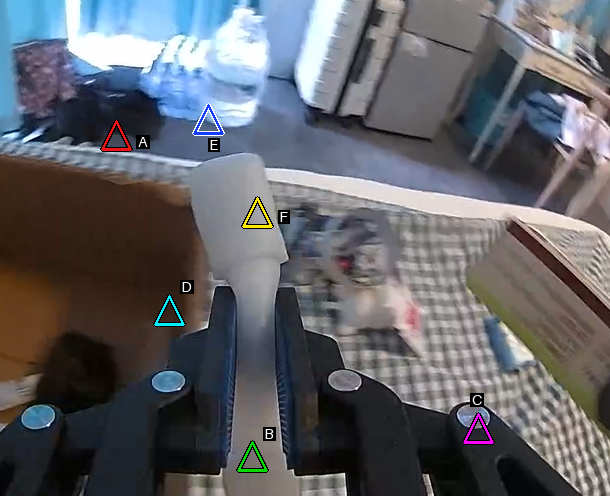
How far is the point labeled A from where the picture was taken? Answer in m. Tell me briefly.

Estimated at 1.357 metres.

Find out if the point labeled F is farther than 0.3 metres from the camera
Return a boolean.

False

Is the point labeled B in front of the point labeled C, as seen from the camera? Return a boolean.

False

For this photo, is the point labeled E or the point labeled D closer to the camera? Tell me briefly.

Closer: the point labeled D

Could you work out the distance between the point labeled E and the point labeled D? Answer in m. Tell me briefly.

About 1.308 metres.

